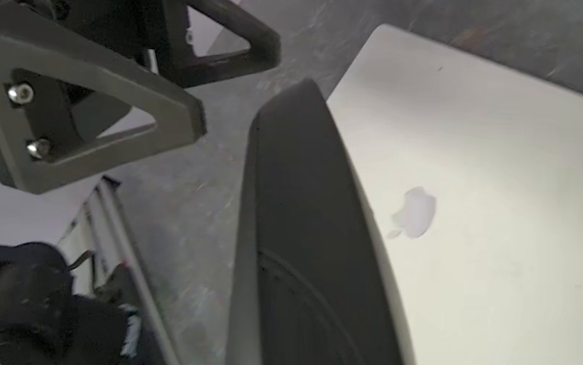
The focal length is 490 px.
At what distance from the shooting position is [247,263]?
74mm

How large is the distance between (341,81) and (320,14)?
126 mm

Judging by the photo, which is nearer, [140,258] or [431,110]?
[431,110]

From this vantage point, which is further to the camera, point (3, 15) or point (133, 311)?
point (133, 311)

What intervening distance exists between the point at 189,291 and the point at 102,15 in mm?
315

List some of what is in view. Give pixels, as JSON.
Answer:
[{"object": "mouse", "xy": [307, 315]}]

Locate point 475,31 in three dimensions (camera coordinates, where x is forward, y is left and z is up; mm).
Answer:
(352, -139, 106)

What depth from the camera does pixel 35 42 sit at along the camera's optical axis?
0.162m

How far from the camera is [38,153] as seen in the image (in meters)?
0.178

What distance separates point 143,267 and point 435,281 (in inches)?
14.36

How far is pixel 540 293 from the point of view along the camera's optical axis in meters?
0.241

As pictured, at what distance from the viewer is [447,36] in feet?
1.215

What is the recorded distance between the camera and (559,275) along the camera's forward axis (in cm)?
23.7

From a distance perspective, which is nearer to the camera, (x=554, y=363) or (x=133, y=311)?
(x=554, y=363)

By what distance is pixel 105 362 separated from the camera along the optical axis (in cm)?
47.5

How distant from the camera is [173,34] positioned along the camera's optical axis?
0.220 metres

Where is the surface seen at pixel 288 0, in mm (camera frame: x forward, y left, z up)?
(581, 1, 206)

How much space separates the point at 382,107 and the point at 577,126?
147 millimetres
